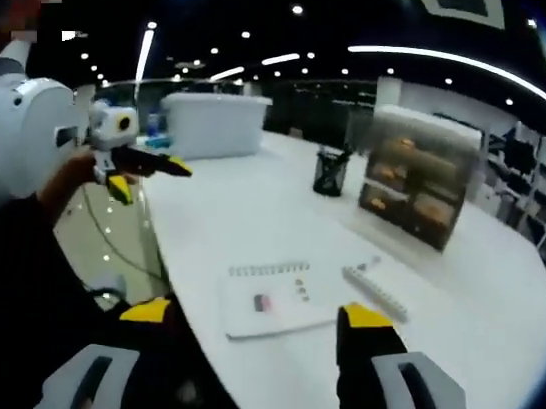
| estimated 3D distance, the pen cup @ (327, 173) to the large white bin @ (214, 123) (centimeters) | 46 |
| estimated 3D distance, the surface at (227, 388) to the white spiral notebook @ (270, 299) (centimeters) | 10 |
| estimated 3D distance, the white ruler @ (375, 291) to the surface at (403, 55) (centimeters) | 513 |
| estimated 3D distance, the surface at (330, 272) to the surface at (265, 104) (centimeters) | 73 |
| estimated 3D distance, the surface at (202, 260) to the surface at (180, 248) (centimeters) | 4 |
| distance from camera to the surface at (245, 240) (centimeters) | 31 |
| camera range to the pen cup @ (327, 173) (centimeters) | 51 |
